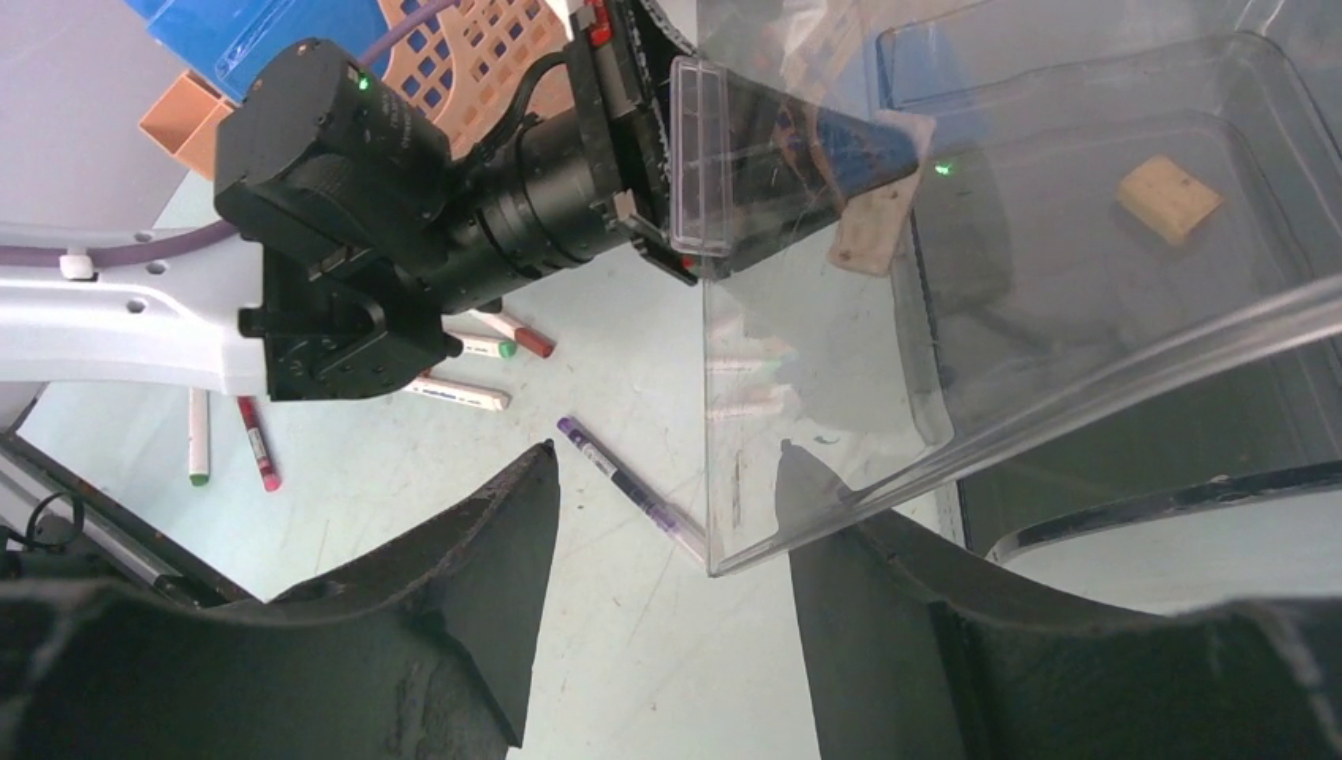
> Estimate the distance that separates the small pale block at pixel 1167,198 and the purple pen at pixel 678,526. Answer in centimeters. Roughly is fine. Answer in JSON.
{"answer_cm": 30}
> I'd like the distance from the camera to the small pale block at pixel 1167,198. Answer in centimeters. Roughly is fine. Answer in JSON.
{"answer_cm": 28}
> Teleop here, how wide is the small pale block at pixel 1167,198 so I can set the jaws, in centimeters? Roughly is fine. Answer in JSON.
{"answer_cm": 3}
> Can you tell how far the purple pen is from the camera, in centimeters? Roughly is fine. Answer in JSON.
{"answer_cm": 42}
